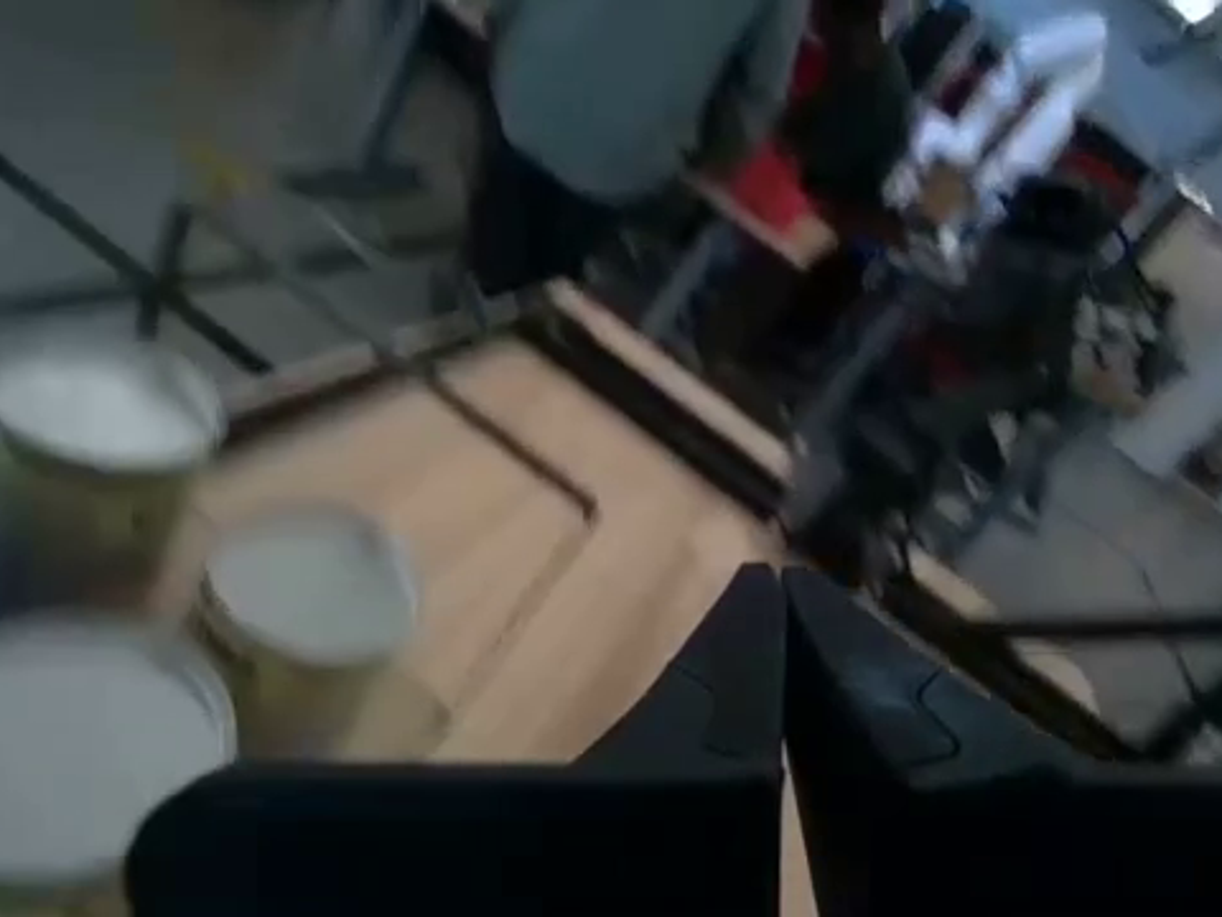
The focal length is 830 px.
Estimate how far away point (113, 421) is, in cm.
26.8
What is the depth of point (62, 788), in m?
0.18
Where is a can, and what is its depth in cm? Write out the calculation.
Location: (306, 610)
Edge pixels: (267, 514), (352, 714)
Apparent size = √((352 − 267)² + (714 − 514)²) = 217 px
Physical size ≈ 7.2 cm
Depth = focal length × physical size / apparent size = 830 × 7.2 / 217 = 27.5 cm
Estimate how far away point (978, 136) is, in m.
2.12
